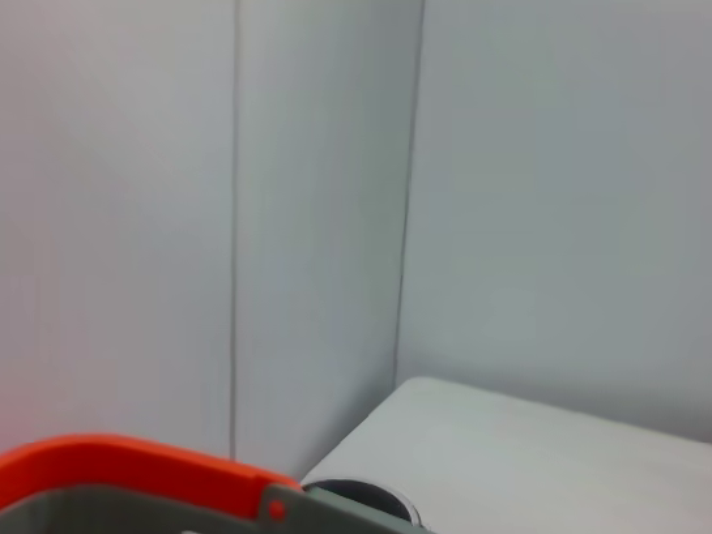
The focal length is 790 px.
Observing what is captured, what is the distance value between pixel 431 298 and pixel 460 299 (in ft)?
0.114

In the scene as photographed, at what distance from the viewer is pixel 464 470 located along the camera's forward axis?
751mm

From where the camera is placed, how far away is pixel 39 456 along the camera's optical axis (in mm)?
392

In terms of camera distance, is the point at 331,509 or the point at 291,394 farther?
the point at 291,394

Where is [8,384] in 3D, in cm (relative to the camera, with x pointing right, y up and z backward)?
(-17.3, -5.9, -40.1)

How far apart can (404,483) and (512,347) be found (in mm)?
261

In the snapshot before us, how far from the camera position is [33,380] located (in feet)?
1.362

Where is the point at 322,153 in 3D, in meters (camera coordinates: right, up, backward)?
(-0.029, 0.096, -0.672)

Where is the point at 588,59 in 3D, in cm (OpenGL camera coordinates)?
(23.3, 20.8, -79.9)

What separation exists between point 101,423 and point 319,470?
31.3 centimetres

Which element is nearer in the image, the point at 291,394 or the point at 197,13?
the point at 197,13

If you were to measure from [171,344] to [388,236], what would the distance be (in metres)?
0.384

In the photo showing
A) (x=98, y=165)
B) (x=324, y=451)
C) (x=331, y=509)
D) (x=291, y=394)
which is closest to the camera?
(x=331, y=509)

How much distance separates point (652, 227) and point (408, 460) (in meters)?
0.349

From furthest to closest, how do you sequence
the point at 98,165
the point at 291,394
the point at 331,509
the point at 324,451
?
the point at 324,451, the point at 291,394, the point at 98,165, the point at 331,509

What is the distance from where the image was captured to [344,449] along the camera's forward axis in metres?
0.778

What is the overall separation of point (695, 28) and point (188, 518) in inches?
25.50

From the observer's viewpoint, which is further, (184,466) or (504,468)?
(504,468)

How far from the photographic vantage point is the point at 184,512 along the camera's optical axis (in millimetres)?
392

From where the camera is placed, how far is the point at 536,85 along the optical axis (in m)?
0.824

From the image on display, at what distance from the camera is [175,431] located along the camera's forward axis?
0.543 meters

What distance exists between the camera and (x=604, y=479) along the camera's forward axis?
29.28 inches

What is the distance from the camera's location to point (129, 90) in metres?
0.440
